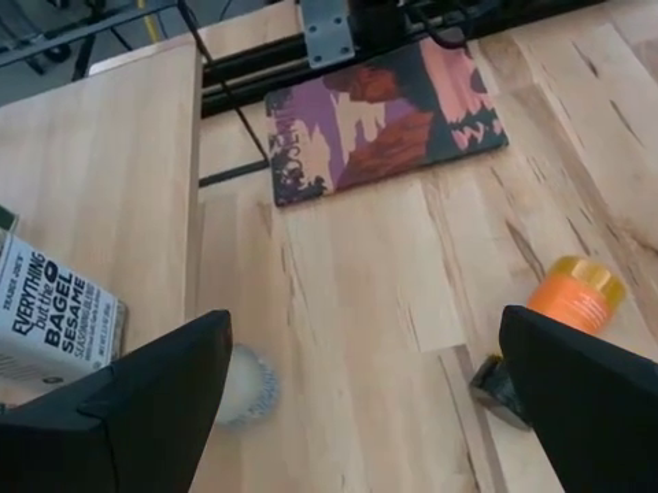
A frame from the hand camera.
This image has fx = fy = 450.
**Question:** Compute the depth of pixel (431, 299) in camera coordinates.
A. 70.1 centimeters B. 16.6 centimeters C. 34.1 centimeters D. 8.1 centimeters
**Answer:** C

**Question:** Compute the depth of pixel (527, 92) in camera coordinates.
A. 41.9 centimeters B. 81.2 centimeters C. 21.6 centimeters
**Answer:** A

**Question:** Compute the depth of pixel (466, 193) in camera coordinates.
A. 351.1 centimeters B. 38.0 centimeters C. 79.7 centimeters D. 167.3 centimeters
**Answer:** B

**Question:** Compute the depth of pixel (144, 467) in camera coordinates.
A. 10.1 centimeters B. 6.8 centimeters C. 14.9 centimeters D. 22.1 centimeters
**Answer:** B

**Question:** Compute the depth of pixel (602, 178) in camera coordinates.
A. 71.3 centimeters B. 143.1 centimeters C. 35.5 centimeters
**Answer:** C

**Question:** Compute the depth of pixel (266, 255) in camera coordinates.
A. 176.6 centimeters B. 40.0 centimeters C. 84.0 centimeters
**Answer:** B

